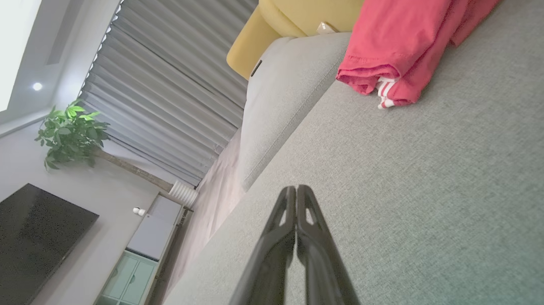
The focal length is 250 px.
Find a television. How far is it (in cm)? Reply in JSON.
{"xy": [15, 254], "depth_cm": 186.7}
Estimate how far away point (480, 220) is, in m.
0.14
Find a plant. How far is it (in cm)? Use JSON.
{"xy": [70, 133], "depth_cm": 281.2}
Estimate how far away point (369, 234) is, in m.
0.18
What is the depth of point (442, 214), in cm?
15.2
